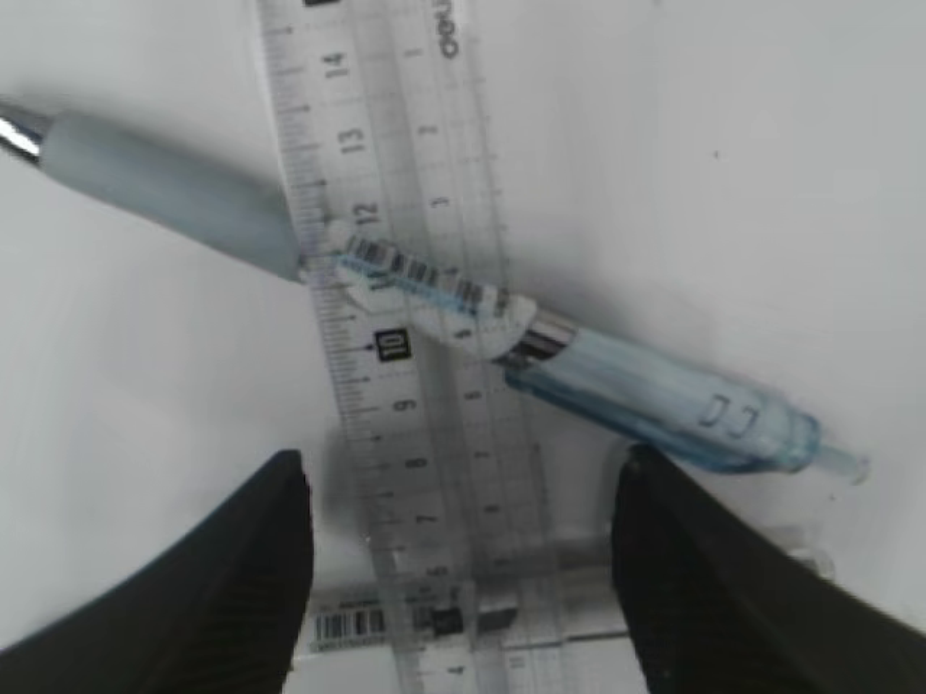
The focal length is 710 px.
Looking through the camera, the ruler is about 9.9 cm away.
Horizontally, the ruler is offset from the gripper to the left.
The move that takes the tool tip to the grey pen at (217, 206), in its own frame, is 3.5 cm left, 4.6 cm up and 0.2 cm forward.
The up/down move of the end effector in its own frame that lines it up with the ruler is 6.3 cm up.
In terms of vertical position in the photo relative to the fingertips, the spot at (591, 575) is further down.
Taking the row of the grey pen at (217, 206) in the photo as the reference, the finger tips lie below it.
